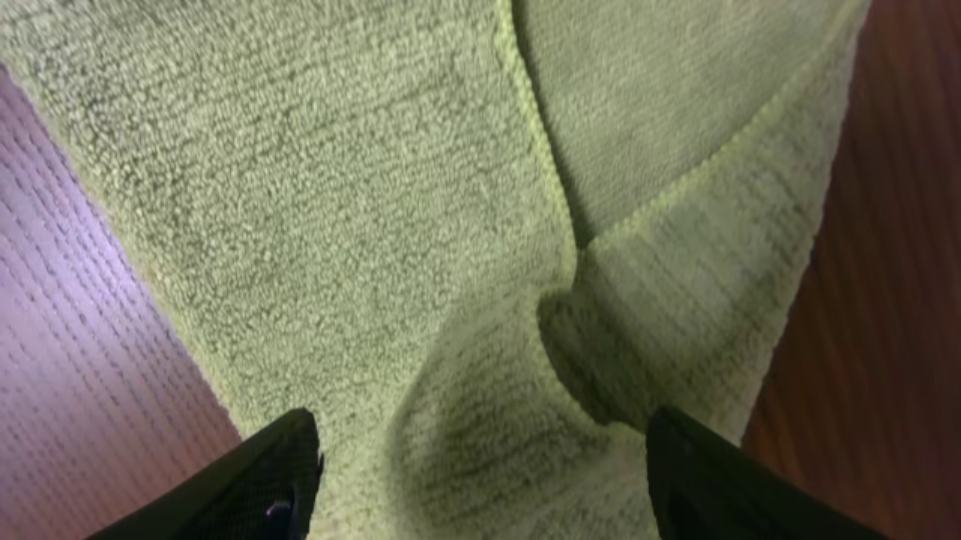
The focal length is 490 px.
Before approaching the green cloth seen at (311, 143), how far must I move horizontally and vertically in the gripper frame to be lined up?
left 4.3 centimeters, up 4.8 centimeters
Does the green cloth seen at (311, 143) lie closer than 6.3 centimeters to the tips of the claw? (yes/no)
no
